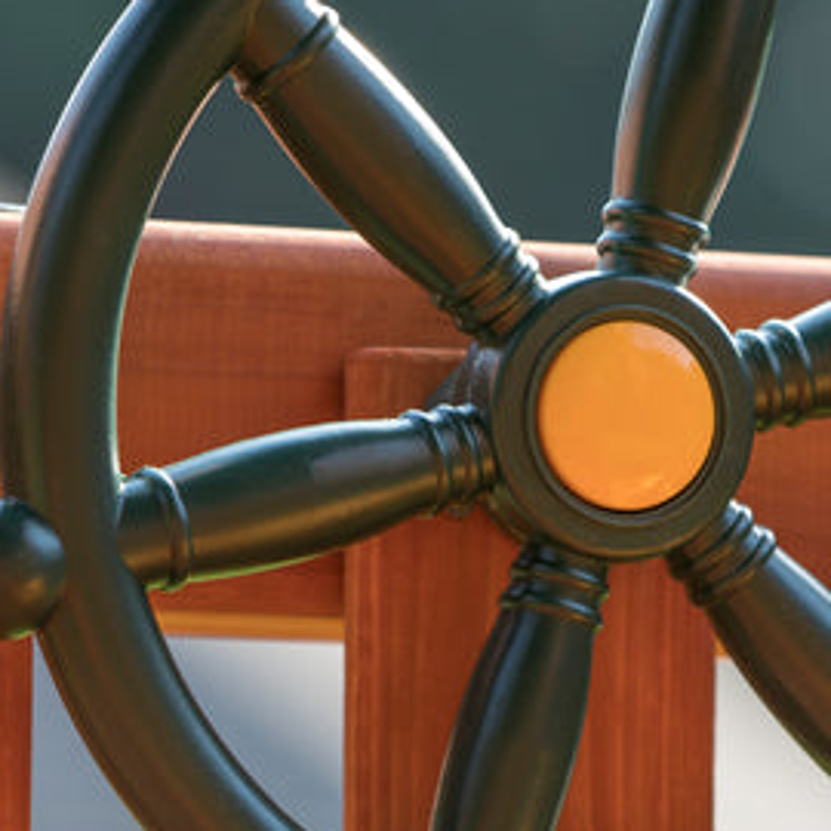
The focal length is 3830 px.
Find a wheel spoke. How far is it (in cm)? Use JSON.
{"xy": [512, 749], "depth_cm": 87.6}
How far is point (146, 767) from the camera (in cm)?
85.0
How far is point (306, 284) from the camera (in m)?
0.98
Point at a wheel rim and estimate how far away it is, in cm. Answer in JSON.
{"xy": [84, 410], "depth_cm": 85.2}
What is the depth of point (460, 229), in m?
0.89
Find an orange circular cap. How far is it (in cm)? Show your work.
Pixel: (626, 413)
Endpoints: (614, 318), (635, 509)
Span in pixels = √((635 - 614)² + (509 - 318)²) = 192 px
Physical span ≈ 4.4 cm
Distance from the camera = focal length × physical span / span in pixels = 3830 × 4.4 / 192 = 87.8 cm
